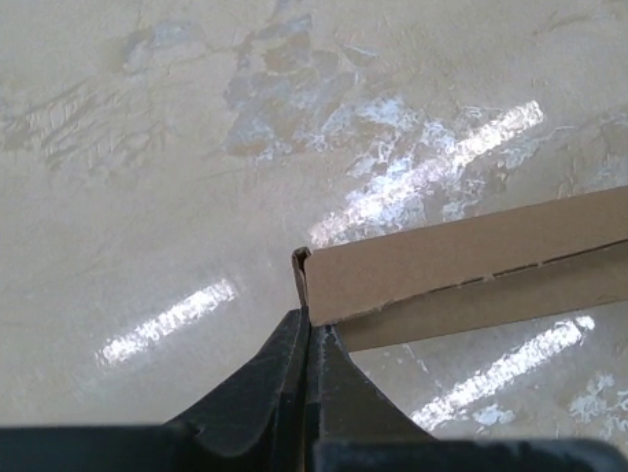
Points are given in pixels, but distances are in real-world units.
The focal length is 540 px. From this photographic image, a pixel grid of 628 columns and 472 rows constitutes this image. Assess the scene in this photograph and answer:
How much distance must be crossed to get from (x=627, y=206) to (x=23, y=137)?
30.4 centimetres

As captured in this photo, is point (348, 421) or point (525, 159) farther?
point (525, 159)

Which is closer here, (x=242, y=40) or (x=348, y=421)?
(x=348, y=421)

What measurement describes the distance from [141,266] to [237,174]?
0.072 metres

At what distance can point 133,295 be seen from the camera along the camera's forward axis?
0.960 ft

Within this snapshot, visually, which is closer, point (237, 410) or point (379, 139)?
point (237, 410)

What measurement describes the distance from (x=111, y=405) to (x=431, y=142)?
0.727ft

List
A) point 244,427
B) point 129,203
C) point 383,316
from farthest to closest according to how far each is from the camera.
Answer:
1. point 129,203
2. point 383,316
3. point 244,427

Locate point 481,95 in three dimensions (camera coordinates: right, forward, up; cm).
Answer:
(9.3, 29.0, 7.7)

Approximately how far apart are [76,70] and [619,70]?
306mm

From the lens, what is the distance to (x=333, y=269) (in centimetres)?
14.9

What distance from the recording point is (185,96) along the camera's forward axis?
11.95 inches

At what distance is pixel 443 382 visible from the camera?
27.4cm

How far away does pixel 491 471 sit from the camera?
3.1 centimetres

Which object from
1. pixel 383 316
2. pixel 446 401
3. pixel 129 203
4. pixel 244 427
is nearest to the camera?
pixel 244 427

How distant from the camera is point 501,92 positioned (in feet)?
0.949

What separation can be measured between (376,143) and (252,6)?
4.22 inches

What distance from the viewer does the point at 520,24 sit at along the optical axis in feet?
0.961

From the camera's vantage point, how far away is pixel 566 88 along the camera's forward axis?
28.6 cm

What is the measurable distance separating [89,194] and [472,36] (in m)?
0.230

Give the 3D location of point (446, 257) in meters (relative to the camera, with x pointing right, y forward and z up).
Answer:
(0.035, 0.142, -0.006)

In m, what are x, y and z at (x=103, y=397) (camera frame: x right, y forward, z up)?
(-0.111, 0.287, -0.085)

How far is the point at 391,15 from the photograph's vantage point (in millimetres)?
299
